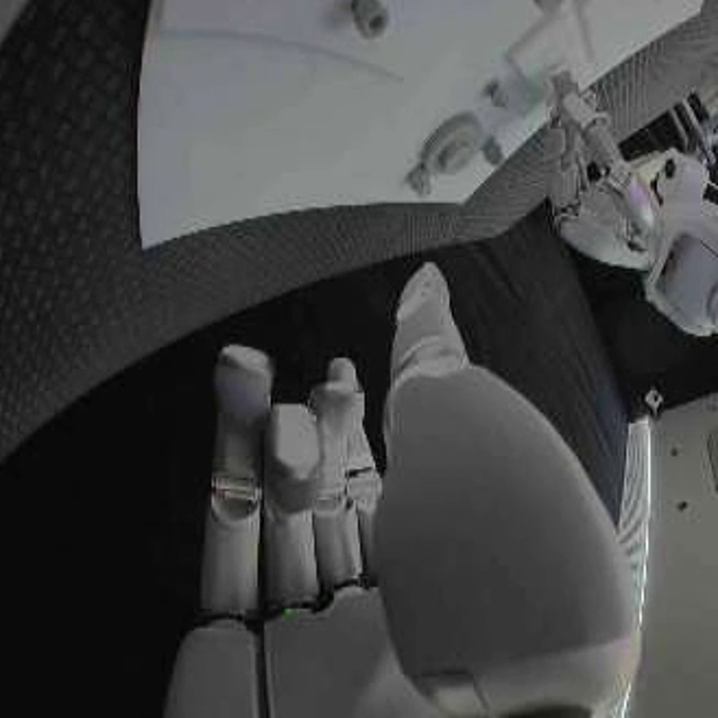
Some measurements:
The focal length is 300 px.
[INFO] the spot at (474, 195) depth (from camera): 40 cm
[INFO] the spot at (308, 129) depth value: 16 cm
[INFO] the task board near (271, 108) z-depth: 14 cm
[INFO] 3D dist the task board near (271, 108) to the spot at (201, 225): 8 cm
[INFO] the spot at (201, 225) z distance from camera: 18 cm
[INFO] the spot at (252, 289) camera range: 28 cm
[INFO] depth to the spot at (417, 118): 20 cm
